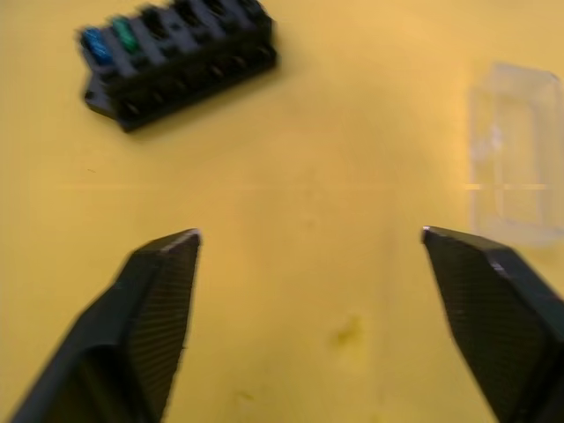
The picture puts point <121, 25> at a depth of 16 centimeters.
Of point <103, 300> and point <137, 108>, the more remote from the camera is point <137, 108>.
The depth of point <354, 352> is 13 centimeters.
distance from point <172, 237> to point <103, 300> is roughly 3 centimeters
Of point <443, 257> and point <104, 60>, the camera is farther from point <104, 60>.
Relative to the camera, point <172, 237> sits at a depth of 9 centimeters.
